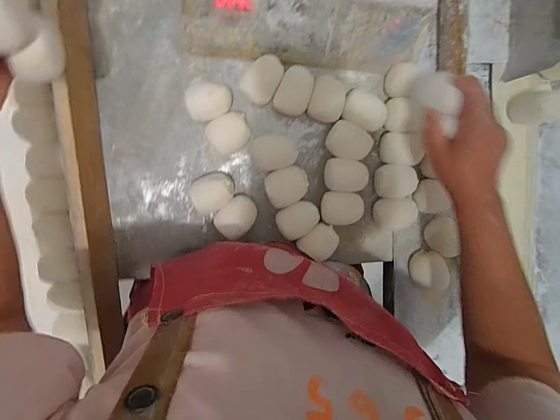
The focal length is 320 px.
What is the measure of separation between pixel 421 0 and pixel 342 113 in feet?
0.543

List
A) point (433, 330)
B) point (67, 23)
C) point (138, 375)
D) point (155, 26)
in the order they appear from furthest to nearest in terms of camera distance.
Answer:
point (433, 330) → point (155, 26) → point (67, 23) → point (138, 375)

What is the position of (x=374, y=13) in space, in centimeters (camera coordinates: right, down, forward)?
(12.3, -25.7, 41.8)

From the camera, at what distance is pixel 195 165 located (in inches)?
19.09

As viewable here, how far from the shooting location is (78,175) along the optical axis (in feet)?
1.328

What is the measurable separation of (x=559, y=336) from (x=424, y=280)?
31.8cm

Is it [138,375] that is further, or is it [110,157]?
[110,157]

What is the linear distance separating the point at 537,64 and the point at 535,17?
70 mm

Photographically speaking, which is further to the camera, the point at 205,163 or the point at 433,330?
the point at 433,330

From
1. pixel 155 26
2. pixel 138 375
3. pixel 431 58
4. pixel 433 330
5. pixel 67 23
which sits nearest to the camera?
pixel 138 375

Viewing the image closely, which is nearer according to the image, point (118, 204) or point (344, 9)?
point (344, 9)

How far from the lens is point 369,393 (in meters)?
0.249

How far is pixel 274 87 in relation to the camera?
45.5 cm

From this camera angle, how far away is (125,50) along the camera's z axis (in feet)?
1.492

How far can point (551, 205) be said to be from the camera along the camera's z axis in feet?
1.789

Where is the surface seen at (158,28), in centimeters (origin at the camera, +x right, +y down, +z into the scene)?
(-17.2, -25.7, 45.5)

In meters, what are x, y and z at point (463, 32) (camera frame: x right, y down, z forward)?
(0.267, -0.257, 0.465)

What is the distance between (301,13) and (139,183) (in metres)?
0.330

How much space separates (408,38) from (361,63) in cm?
6.9

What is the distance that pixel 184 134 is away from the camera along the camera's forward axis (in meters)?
0.478

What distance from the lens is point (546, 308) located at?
57.1cm

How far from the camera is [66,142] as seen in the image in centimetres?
39.4

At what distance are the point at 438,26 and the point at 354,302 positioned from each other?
0.432 meters
